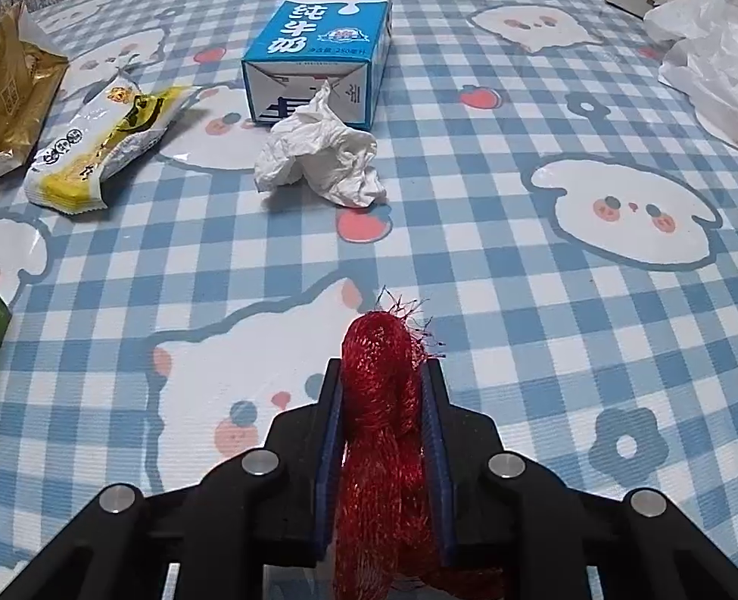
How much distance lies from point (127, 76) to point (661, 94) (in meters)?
0.373

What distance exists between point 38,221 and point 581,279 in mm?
270

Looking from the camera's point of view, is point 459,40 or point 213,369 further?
point 459,40

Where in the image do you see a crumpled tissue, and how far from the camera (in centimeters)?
[324, 157], 18.9 centimeters

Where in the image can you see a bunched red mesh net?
(381, 396)

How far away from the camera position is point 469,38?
0.288 meters

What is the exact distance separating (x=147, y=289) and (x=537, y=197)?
0.179 meters

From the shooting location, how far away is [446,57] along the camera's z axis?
0.272 m

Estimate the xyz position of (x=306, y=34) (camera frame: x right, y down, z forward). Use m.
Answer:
(-0.034, -0.135, 0.211)

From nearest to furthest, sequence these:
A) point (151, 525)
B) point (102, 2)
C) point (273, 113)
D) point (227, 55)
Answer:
point (151, 525) < point (273, 113) < point (227, 55) < point (102, 2)

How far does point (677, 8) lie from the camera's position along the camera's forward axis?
0.256 m

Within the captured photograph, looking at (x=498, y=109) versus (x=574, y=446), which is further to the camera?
(x=498, y=109)

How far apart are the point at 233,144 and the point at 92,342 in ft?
0.405

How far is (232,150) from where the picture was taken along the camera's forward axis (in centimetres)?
22.5

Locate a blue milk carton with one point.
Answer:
(324,51)

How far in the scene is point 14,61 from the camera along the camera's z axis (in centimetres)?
23.3

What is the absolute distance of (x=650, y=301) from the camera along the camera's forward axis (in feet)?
0.567

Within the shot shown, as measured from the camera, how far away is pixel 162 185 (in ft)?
0.699

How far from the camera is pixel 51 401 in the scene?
0.501 feet

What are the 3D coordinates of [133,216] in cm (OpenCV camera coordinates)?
(-11.4, -3.8, 20.2)
